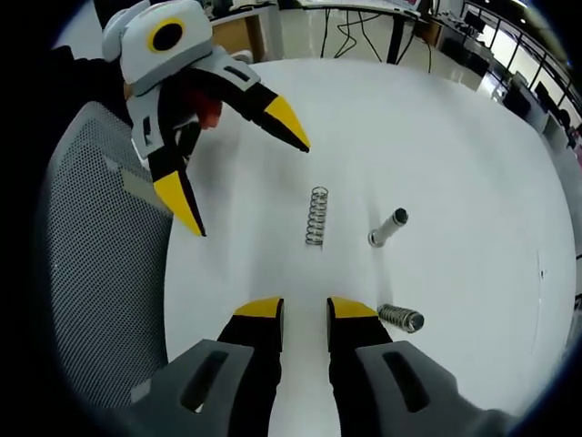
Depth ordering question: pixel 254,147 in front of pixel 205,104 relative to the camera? no
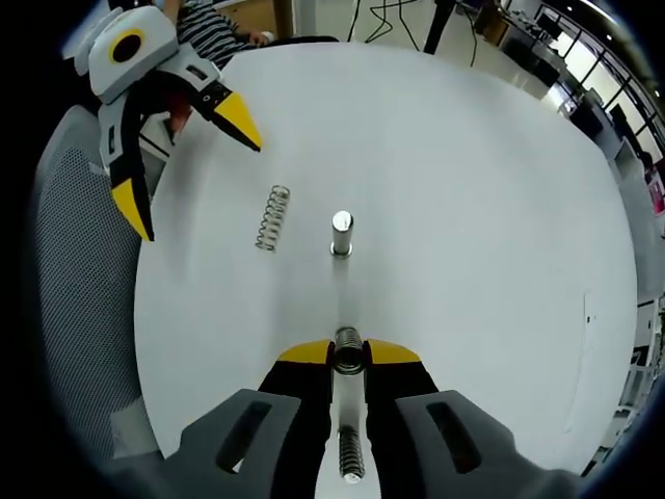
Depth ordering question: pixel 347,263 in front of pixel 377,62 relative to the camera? yes
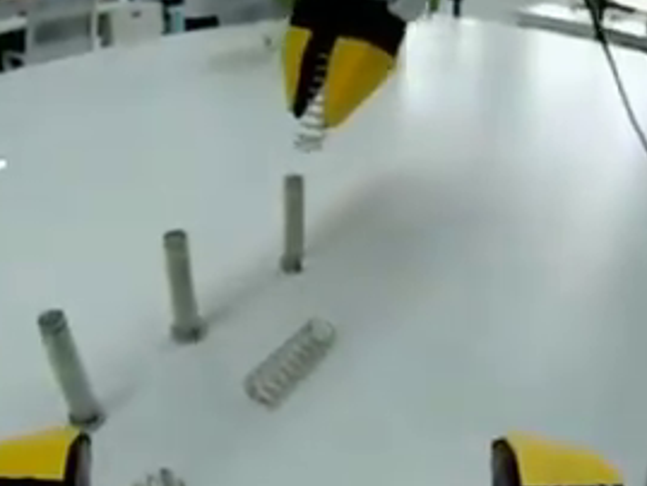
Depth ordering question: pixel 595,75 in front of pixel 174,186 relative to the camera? no
